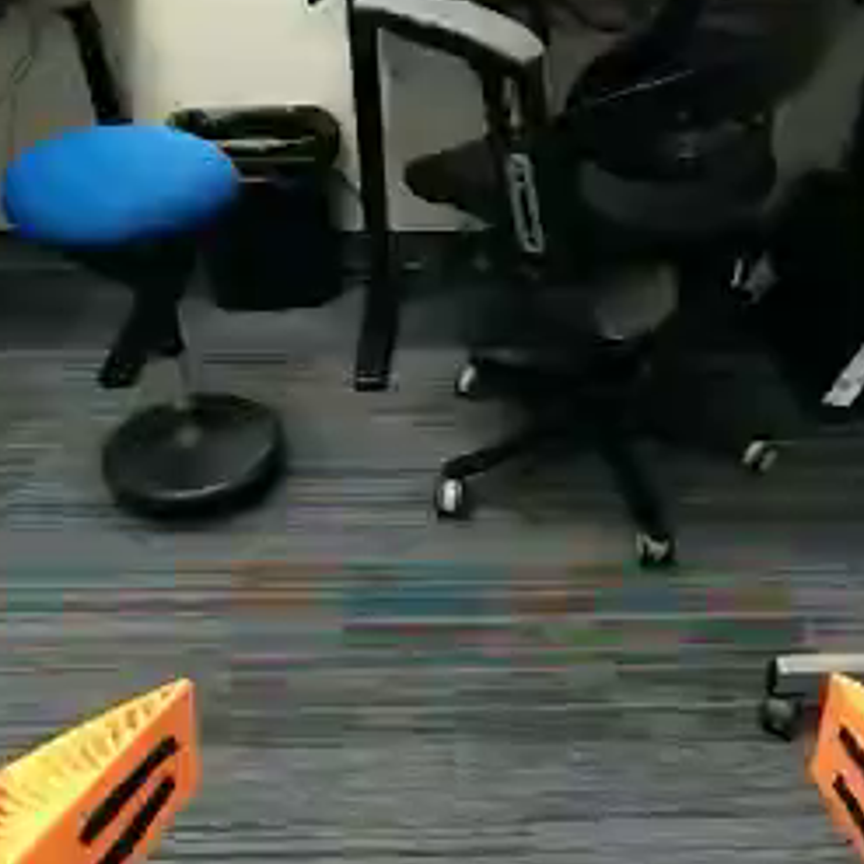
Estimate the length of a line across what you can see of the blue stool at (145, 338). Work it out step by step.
True size ≈ 59.8 cm
Edges: (111, 128), (175, 515)
Size in pixels = √((175 - 111)² + (515 - 128)²) = 392 px
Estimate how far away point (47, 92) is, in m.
1.919
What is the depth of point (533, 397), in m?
1.756
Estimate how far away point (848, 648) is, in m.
1.271
